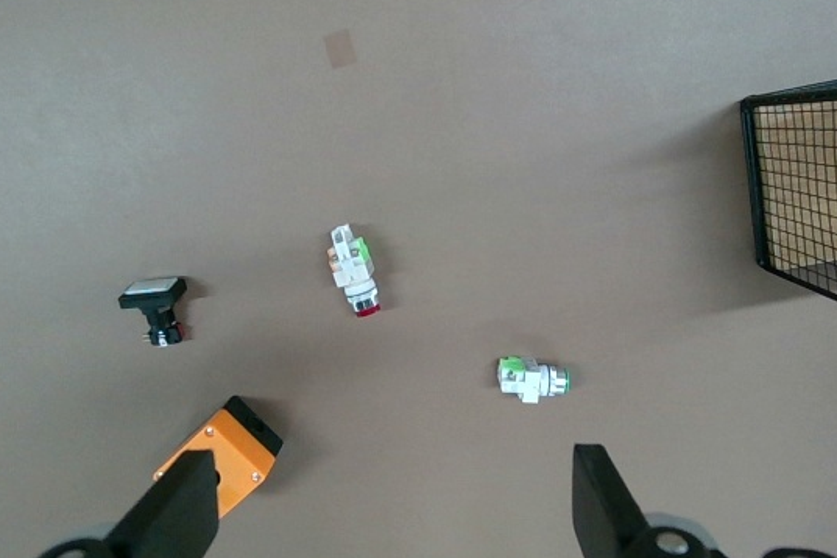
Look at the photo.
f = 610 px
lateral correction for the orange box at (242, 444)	Left.
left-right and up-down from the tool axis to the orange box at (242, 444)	0.16 m to the left, then 0.16 m down.
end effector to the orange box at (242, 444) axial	0.36 m.
